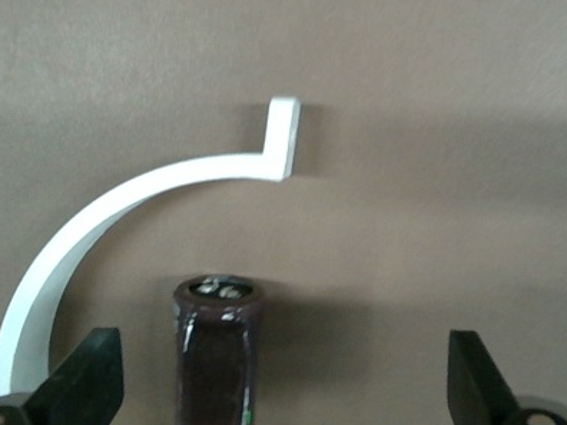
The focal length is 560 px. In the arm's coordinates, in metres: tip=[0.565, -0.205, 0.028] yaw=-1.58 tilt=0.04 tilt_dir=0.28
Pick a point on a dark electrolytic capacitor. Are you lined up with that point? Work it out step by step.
Dark electrolytic capacitor: at (218, 308)
Going straight down, the gripper lands at: (292, 319)
Gap right in the picture ≈ -0.021 m
Gap up in the picture ≈ 0.013 m
Picture right, in the arm's axes = (cos(yaw), sin(yaw)) = (cos(-1.58), sin(-1.58)) = (-0.009, -1.000)
Picture up, in the arm's axes = (-sin(yaw), cos(yaw)) = (1.000, -0.009)
Move = gap right · picture right + gap up · picture up = -0.021 · (-0.009, -1.000) + 0.013 · (1.000, -0.009) = (0.013, 0.021) m
Target = tip + move = (0.565, -0.205) + (0.013, 0.021) = (0.578, -0.184) m
Length of the move = √(0.013² + 0.021²) = 0.025 m
Lined up (within 0.02 m)? 0.025 ≥ 0.02, so no
